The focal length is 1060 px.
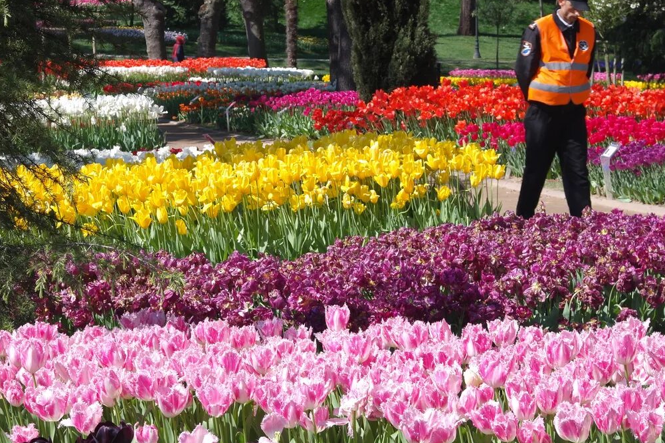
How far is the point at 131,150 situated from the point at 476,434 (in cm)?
1044

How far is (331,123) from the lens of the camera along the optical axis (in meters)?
11.8

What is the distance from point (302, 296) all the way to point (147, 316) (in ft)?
2.92

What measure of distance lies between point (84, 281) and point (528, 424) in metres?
3.01

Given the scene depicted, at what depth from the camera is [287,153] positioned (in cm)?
770

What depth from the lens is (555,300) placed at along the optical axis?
4.72 meters

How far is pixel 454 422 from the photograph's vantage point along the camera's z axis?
2.23 meters

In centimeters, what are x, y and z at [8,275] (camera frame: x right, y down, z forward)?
(-125, 21, 409)

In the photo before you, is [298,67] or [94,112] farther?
[298,67]

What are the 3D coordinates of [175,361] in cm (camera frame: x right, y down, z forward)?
(-40, 36, 274)

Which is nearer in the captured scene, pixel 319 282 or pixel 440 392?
pixel 440 392

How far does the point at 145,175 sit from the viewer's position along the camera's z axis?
6.45m

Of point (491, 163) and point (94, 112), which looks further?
point (94, 112)

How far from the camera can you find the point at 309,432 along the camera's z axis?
7.86 ft

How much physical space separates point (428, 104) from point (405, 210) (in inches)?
216

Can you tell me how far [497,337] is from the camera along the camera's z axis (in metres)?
3.06

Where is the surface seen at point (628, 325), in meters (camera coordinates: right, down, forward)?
(0.86, 0.30, 3.08)

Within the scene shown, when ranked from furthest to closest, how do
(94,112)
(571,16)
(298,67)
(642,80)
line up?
(298,67) → (642,80) → (94,112) → (571,16)

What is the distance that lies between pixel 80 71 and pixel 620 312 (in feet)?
7.97

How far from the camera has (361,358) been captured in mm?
2894

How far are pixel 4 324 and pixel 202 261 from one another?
1.36 metres

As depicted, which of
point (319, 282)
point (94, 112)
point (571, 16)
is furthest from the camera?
point (94, 112)

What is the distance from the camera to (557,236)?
18.3 feet
